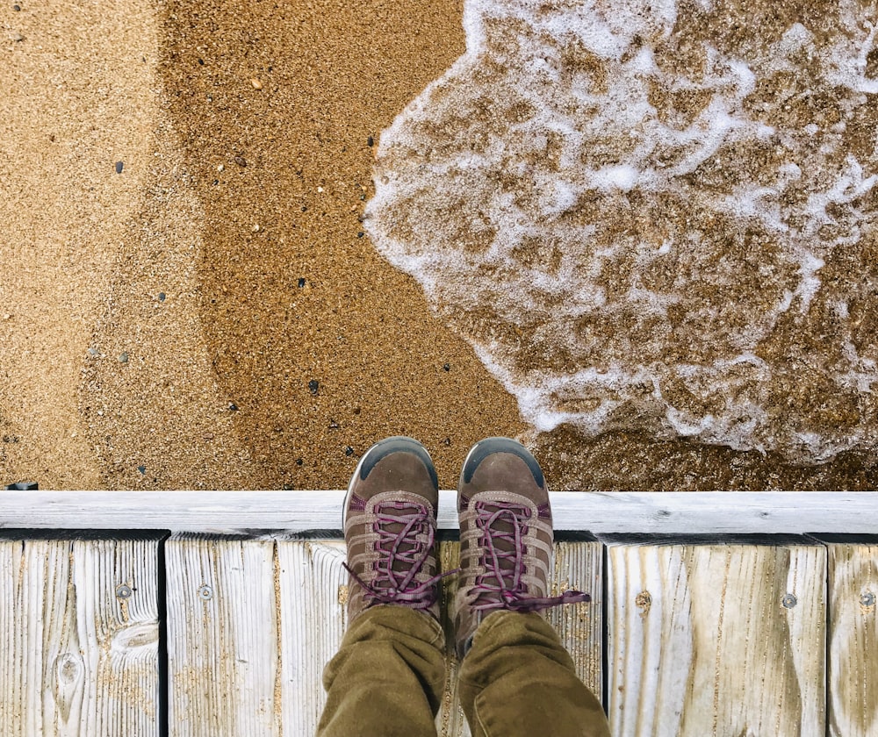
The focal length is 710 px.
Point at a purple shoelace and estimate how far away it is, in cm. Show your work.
Location: (508, 562)
Edge pixels: (486, 502), (526, 611)
Span in the image = sqrt((526 - 486)^2 + (611 - 502)^2) = 116 px
Real span: about 12.1 cm
Distance from the camera = focal length * real span / span in the image = 710 * 12.1 / 116 = 74.1 cm
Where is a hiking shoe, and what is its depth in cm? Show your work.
Location: (502, 538)
Edge pixels: (462, 657), (506, 438)
Span in the image = sqrt((506 - 462)^2 + (657 - 438)^2) = 223 px
Real span: about 23.9 cm
Distance from the camera = focal length * real span / span in the image = 710 * 23.9 / 223 = 76.1 cm
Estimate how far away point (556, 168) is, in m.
0.971
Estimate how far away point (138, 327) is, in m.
0.945
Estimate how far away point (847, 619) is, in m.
0.701
